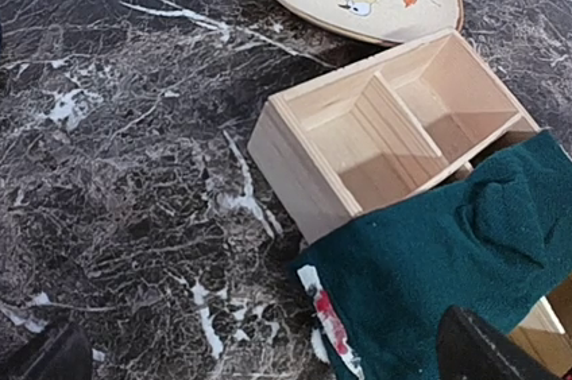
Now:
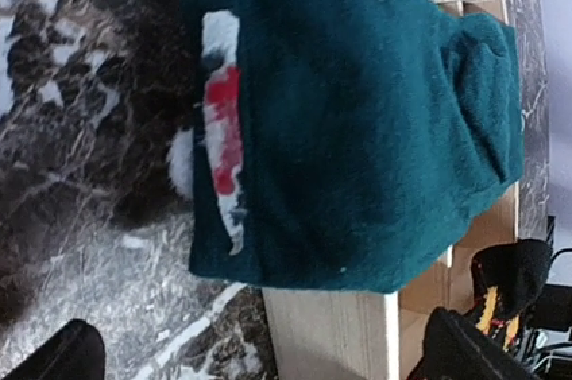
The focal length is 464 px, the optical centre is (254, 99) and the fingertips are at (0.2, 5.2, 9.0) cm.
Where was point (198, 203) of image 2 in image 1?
[332, 363]
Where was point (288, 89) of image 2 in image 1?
[352, 290]
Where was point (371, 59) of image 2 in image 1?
[383, 258]
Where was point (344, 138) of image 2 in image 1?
[390, 302]
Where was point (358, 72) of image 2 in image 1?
[379, 267]
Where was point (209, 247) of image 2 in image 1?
out of view
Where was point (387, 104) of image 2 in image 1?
[402, 276]
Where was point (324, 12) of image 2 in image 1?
[349, 246]
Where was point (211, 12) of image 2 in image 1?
[300, 268]
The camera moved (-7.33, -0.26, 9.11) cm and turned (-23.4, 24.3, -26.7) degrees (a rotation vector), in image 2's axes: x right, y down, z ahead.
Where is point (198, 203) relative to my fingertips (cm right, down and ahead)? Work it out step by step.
In image 1: (332, 363)
Lens distortion: significant, but it mostly cancels in the depth
Corrected for the turn = (332, 363) rotated by (23.4, -24.3, 26.7) degrees = (61, 124)
Parallax in x = 61 - 198 = -137 px
Pixels from centre = 61 - 254 = -193 px
Depth = (focal length * move right - pixels from centre * move ahead) / parallax = (464 * (-7.33) - (-193) * 9.11) / (-137) = (-3401.12 - (-1758.23)) / (-137) = -1642.89 / (-137) = 12.0 cm
Right of the camera = (x - centre x) * depth / focal length = (198 - 254) * 12.0 / 464 = -1.4 cm
Down from the camera = (y - centre y) * depth / focal length = (203 - 99) * 12.0 / 464 = 2.7 cm
Offset = (right, down, depth) - fingertips = (-1.4, 2.7, 12.0) - (0.2, 5.2, 9.0) = (-1.6, -2.5, 3.0) cm
Would closing now pinch that exact spot? no
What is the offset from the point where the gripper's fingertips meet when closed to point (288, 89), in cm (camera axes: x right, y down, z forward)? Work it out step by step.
In image 1: (352, 290)
Lens distortion: significant, but it mostly cancels in the depth
Corrected for the turn = (352, 290) rotated by (23.4, -24.3, 26.7) degrees = (107, 74)
Parallax in x = 107 - 288 = -181 px
Pixels from centre = 107 - 254 = -147 px
Depth = (focal length * move right - pixels from centre * move ahead) / parallax = (464 * (-7.33) - (-147) * 9.11) / (-181) = (-3401.12 - (-1339.17)) / (-181) = -2061.95 / (-181) = 11.4 cm
Right of the camera = (x - centre x) * depth / focal length = (288 - 254) * 11.4 / 464 = 0.8 cm
Down from the camera = (y - centre y) * depth / focal length = (89 - 99) * 11.4 / 464 = -0.2 cm
Offset = (right, down, depth) - fingertips = (0.8, -0.2, 11.4) - (0.2, 5.2, 9.0) = (0.6, -5.4, 2.4) cm
Would closing now pinch that exact spot? no
